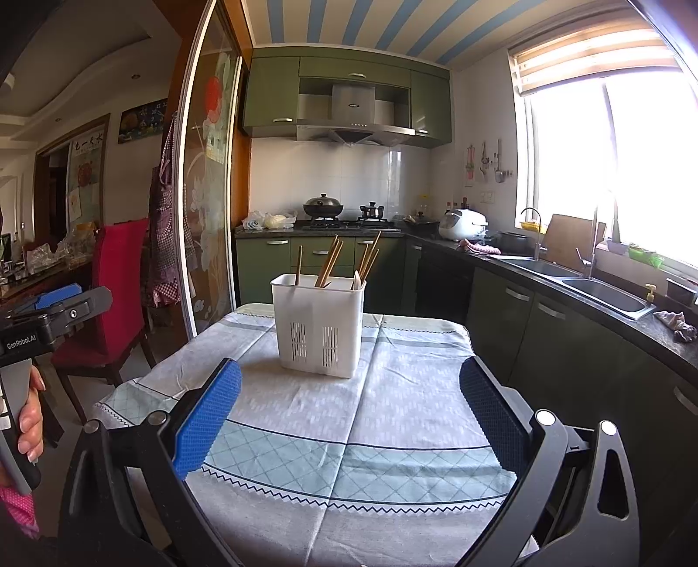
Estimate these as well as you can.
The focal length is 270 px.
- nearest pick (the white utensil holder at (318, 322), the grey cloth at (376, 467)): The grey cloth
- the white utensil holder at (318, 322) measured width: 13.6 cm
